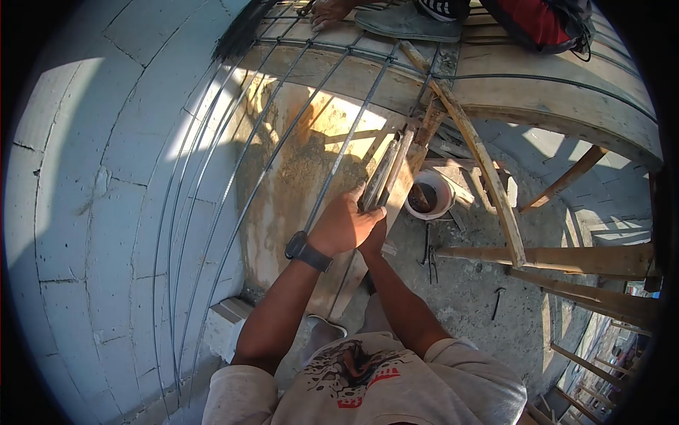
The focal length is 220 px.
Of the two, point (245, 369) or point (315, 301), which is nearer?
point (245, 369)

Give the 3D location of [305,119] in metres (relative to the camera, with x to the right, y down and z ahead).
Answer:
(-0.119, -0.334, 0.687)

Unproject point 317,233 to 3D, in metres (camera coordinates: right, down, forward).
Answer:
(-0.031, 0.023, 0.296)

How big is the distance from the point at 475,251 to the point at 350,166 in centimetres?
64.7

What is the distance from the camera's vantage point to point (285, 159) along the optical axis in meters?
0.787

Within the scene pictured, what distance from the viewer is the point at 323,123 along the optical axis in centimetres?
67.4

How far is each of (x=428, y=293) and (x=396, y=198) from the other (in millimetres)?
900

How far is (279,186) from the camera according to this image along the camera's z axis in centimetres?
87.5

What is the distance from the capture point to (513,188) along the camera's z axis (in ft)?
3.629

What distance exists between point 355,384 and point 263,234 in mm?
921

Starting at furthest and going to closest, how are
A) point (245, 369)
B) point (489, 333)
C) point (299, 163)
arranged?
point (489, 333) > point (299, 163) > point (245, 369)

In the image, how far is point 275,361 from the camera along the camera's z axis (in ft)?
0.941

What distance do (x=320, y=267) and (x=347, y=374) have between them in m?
0.203

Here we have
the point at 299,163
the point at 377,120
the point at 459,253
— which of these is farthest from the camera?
the point at 459,253

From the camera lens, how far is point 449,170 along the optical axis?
1.359 m

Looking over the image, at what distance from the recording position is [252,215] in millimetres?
1033

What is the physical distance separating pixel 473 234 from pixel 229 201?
1512 mm

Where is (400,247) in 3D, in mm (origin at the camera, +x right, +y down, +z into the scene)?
(385, 197, 1332)

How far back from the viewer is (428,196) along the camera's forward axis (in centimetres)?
130.2

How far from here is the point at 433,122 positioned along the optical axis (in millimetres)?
467

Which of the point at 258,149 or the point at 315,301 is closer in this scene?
the point at 258,149

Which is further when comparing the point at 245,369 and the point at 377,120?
the point at 377,120

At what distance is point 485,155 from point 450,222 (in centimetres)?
109.8
